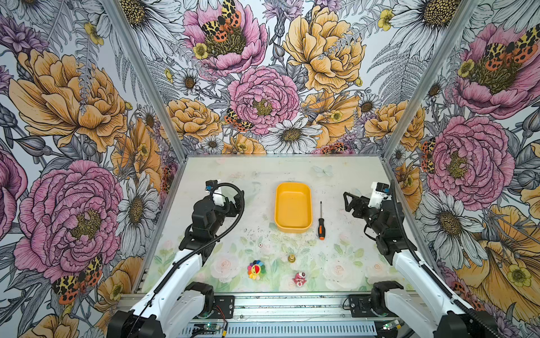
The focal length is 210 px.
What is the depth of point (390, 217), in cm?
61.9
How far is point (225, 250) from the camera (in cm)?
88.4
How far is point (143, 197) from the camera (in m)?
0.914
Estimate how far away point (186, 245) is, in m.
0.588
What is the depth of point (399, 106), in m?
1.044
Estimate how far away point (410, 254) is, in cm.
56.2
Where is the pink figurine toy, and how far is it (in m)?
(299, 280), 0.774 m
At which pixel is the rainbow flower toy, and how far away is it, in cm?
(256, 269), 82.3 cm
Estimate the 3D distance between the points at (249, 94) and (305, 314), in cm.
92.2
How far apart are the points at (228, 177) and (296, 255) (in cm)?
53.7
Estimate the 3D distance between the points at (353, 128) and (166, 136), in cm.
98.3
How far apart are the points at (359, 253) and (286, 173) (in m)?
0.523
